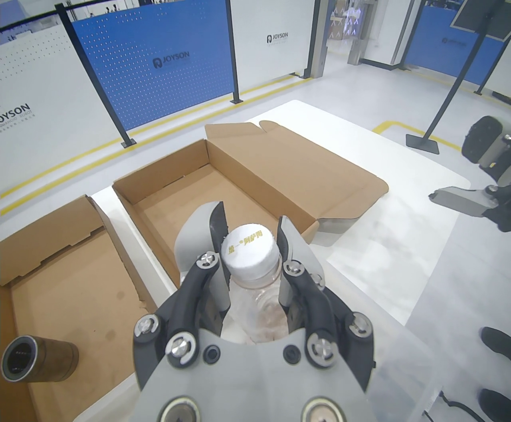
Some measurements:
### Confirm or deny: the white cap is wider than 4.6 cm.
No.

### Quick one: depth of the white cap? Give it in centimeters.
11.2 cm.

